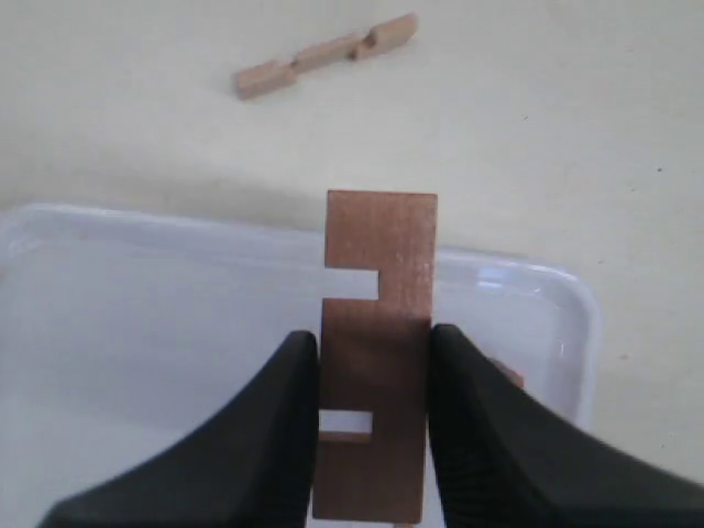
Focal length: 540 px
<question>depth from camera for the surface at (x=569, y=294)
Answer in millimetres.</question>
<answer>250 millimetres</answer>
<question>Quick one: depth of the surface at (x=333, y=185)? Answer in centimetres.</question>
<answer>23.1 centimetres</answer>
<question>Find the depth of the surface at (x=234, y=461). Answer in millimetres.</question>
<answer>67 millimetres</answer>
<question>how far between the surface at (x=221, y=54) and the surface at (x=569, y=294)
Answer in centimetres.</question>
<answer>18.5 centimetres</answer>
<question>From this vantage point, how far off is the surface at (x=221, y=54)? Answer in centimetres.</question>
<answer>22.1 centimetres</answer>
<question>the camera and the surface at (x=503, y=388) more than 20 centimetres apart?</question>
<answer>No</answer>
